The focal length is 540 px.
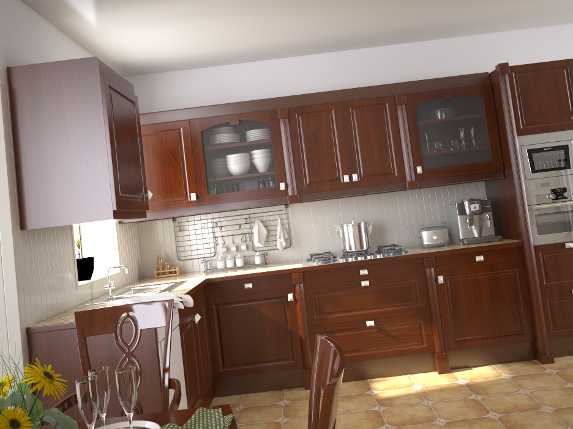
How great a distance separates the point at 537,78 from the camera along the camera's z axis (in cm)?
370

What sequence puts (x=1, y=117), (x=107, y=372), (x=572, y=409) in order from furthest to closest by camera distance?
(x=572, y=409) > (x=1, y=117) > (x=107, y=372)

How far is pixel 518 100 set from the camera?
3711 mm

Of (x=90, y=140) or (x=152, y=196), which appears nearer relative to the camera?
(x=90, y=140)

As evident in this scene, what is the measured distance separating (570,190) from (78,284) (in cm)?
326

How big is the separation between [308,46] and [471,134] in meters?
1.39

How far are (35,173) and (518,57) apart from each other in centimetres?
367

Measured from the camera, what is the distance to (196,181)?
3.88m

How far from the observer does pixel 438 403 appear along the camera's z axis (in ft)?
10.5

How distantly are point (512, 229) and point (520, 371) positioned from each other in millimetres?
964

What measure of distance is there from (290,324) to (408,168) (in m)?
1.36

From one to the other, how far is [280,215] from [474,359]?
5.73 ft

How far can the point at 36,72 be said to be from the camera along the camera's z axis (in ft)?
8.33

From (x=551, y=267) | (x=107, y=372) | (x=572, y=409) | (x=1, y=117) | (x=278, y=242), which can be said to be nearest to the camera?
(x=107, y=372)

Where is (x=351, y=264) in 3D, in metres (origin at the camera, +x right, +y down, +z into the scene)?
(0.44, 0.34, 3.69)

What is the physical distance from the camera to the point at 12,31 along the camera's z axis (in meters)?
2.63

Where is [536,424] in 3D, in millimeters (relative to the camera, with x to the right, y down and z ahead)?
(1243, 1041, 2758)

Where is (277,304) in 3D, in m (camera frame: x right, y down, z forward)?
(-0.06, 0.61, 3.75)

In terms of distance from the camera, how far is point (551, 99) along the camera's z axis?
3.70m

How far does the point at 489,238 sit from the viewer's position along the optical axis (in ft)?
12.6

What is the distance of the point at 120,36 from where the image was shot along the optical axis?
3416 mm

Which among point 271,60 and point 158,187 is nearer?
point 158,187

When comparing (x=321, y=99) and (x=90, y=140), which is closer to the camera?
(x=90, y=140)
